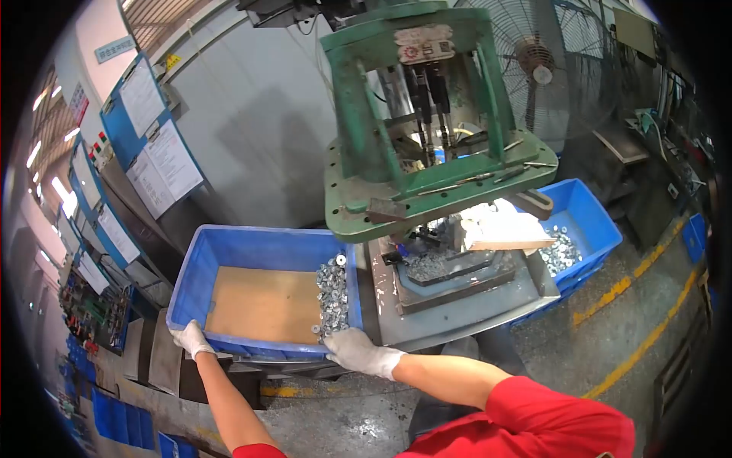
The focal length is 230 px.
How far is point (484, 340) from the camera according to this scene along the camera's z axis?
1.957 ft

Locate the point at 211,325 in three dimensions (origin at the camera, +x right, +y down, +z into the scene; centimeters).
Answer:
(-54.7, 32.2, 63.7)

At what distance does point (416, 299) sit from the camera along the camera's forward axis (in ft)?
1.68

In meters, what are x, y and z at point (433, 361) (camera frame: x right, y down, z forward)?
(0.119, 0.232, 0.363)

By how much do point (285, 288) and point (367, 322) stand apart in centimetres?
43.4

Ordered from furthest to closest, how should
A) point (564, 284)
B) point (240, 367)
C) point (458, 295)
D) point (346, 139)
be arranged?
point (240, 367) → point (564, 284) → point (458, 295) → point (346, 139)

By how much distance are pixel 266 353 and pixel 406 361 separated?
42.5 centimetres

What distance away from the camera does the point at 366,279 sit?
0.64 meters

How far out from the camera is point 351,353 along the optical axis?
0.43 m

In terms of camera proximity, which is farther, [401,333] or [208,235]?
[208,235]

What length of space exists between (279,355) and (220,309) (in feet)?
0.96

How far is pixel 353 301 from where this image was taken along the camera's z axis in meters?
0.57

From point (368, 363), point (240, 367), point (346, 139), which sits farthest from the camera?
point (240, 367)

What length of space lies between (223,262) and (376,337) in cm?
62.6

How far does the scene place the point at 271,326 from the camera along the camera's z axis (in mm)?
760

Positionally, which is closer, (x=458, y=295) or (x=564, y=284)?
(x=458, y=295)

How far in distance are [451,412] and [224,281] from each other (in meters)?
0.84

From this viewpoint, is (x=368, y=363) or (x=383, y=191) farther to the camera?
(x=368, y=363)

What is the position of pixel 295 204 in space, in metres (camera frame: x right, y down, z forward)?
(-0.521, -0.207, 1.625)

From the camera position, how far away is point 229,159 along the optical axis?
1246 mm

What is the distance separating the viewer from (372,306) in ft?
1.93

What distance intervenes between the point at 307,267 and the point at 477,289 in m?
0.58

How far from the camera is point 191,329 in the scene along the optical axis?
38.7 cm
